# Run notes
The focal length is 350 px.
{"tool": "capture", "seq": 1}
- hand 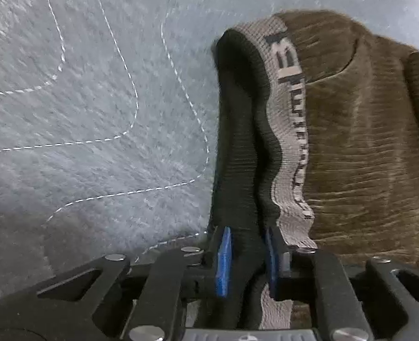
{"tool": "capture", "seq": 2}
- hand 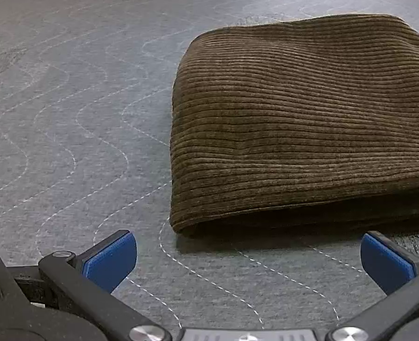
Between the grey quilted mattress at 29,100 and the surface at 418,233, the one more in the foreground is the surface at 418,233.
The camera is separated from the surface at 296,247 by 10 in.
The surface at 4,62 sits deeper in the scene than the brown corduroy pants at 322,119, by 7 in.
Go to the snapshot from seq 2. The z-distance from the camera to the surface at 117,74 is 16 in.
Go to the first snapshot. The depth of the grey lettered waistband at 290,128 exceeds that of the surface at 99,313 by 6 in.
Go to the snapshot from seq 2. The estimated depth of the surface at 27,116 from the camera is 14 in.
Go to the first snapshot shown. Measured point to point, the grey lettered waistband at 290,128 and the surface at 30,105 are 6 in apart.
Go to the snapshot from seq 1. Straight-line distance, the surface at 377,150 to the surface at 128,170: 8 in.
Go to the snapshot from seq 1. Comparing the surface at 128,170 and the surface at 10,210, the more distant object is the surface at 128,170.
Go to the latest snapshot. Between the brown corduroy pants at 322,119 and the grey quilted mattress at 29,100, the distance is 13 in.
